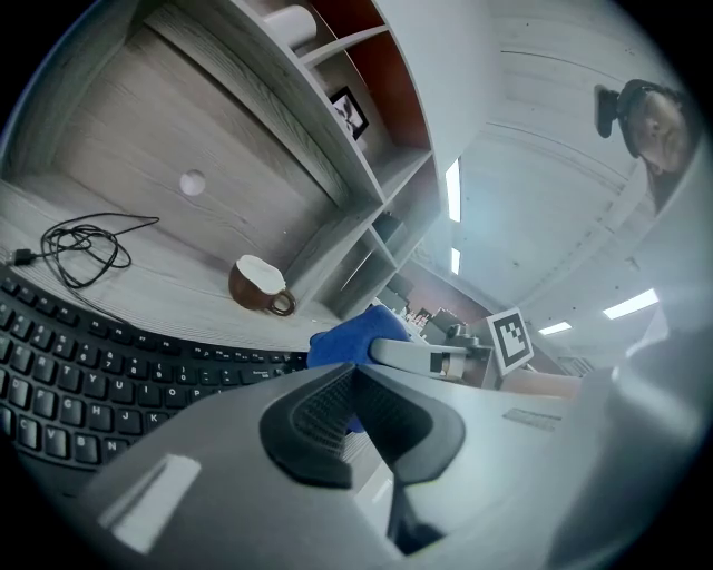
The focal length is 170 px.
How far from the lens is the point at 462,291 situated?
436.1 centimetres

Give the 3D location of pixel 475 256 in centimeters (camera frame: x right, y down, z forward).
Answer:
(270.6, -61.0, 330.2)

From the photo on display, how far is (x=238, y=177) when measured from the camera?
26.1 centimetres

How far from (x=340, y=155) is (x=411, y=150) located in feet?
0.776

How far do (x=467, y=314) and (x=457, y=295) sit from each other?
62.7 centimetres

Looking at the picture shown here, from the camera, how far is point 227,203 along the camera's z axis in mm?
274

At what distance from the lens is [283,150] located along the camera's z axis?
0.922 ft

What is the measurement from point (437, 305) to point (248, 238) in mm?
5122

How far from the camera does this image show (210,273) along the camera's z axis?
25.2 cm

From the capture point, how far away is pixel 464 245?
331.8cm

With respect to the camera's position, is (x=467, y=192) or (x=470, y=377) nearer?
(x=470, y=377)

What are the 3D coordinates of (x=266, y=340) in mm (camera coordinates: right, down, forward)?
(-138, 89, 237)

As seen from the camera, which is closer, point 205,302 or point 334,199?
point 205,302

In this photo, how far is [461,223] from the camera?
282.9 cm

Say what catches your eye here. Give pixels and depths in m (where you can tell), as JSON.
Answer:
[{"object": "brown cup", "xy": [257, 285], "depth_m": 0.247}, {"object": "coiled black cable", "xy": [84, 248]}, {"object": "blue cloth", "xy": [354, 335], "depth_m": 0.181}, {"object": "black keyboard", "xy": [98, 374]}]

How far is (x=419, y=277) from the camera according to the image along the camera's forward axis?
527.3 cm

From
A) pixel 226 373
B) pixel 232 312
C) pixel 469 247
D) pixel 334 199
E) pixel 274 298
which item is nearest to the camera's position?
pixel 226 373

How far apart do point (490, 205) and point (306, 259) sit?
2.886m
